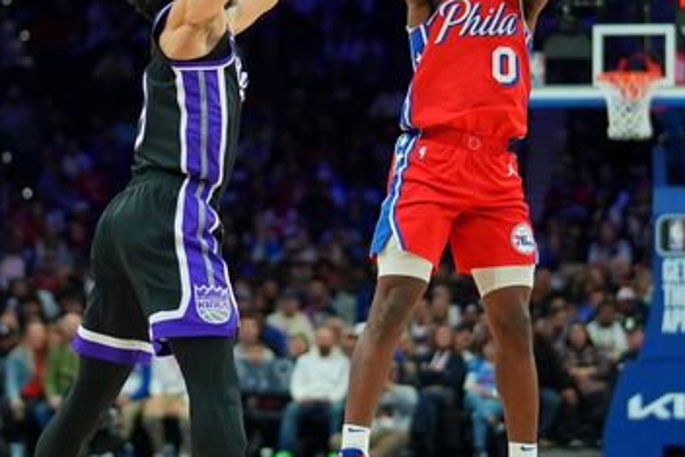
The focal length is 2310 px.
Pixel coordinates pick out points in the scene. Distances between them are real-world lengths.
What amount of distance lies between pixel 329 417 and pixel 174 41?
11960mm

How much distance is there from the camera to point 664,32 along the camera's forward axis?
53.9 feet

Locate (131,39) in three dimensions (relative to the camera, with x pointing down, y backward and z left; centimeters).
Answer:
(-264, -3236, 296)

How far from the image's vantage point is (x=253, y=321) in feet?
61.7

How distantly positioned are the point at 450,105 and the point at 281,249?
59.9 feet

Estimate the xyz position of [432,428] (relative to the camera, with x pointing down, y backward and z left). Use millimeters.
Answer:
(1582, -18310, -714)

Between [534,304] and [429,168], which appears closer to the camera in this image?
[429,168]

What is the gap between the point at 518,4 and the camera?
7.79 m

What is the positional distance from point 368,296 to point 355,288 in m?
0.78

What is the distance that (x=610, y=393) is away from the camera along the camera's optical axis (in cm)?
1888

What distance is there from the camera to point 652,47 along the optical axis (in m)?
16.5

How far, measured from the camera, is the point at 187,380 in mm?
6663

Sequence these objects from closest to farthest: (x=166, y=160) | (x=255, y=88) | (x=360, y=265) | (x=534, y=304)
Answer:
(x=166, y=160)
(x=534, y=304)
(x=360, y=265)
(x=255, y=88)

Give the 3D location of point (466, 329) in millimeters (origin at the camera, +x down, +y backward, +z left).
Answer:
(824, -18868, -1006)

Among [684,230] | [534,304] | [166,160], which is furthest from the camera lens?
[534,304]

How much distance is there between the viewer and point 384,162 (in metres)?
28.9

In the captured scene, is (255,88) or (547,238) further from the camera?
(255,88)

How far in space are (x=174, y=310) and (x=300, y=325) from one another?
13663mm

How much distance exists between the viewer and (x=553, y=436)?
18.9 metres

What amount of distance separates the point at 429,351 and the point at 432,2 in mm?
11212

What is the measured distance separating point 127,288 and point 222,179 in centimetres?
42

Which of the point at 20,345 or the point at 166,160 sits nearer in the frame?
the point at 166,160

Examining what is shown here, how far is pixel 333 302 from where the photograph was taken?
885 inches
